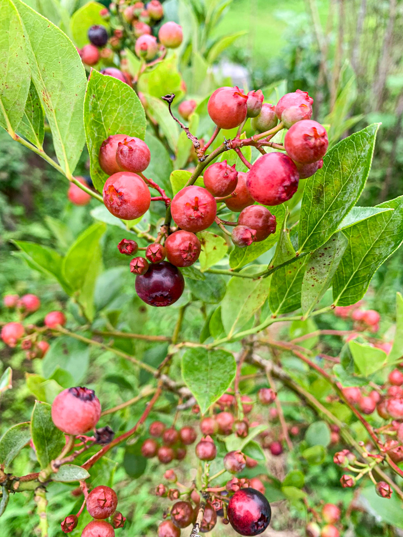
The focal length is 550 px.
> Quick one: depth of the green leaf at pixel (335, 188)?
Options: 31.0 centimeters | 15.1 centimeters | 63.4 centimeters
15.1 centimeters
